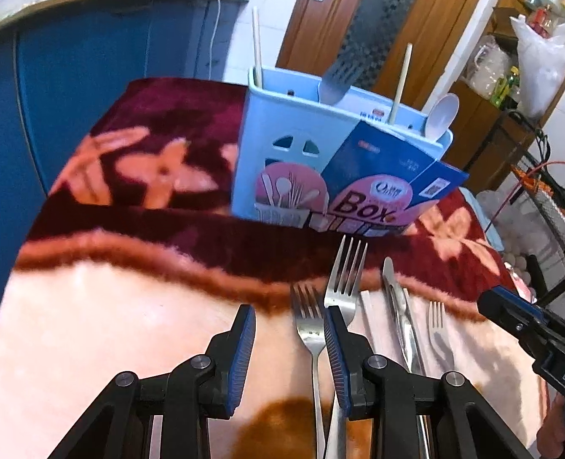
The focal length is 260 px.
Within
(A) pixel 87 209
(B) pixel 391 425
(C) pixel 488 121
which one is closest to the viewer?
(B) pixel 391 425

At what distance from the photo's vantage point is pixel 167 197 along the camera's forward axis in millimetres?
226

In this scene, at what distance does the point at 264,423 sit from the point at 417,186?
0.190 metres

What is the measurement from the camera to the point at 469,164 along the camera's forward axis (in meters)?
0.522

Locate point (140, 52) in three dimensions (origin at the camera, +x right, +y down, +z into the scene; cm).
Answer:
(-44.0, -55.3, 57.3)

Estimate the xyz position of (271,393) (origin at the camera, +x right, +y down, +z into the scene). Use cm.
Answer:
(-0.7, 9.4, 12.8)

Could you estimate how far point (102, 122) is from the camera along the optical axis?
0.253m

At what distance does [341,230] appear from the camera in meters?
0.222

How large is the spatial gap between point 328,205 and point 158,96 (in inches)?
12.27

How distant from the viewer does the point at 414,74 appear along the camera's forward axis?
1.109m

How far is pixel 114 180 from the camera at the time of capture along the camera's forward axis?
210 millimetres

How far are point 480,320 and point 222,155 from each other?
323 mm

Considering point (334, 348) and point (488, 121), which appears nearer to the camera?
point (334, 348)

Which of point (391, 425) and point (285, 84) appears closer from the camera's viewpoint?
point (391, 425)

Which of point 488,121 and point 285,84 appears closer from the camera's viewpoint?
point 285,84

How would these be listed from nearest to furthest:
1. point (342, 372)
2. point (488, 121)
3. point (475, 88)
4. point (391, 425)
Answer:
point (391, 425) → point (342, 372) → point (488, 121) → point (475, 88)

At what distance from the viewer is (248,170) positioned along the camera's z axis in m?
0.179

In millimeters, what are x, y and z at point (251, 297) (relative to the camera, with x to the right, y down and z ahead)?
(-20, 44, 164)

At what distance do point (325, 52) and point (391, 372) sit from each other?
1.474m

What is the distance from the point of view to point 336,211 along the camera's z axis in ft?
0.654

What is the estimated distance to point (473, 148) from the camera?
780 millimetres

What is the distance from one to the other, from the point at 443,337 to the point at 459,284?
0.080 meters

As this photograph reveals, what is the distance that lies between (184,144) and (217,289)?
0.172m
